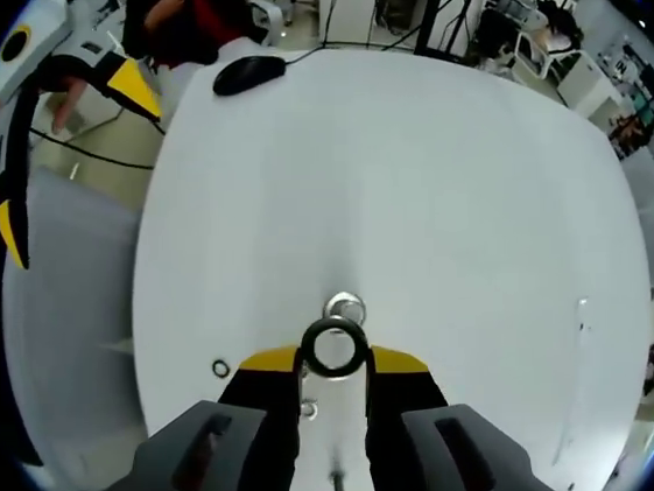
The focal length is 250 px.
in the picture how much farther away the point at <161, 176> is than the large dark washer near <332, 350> About 4.7 centimeters.
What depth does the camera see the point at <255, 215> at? About 23.4 centimeters.
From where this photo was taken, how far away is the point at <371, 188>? About 24.3 centimeters.
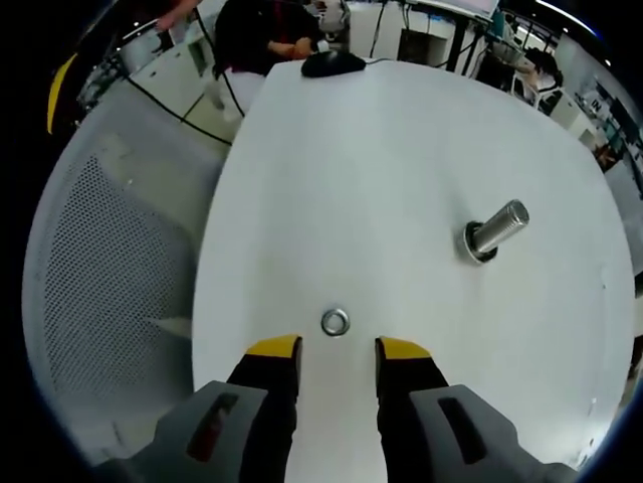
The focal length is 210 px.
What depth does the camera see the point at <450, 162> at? About 17.9 centimeters.
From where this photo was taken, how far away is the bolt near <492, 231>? About 10.9 centimeters.
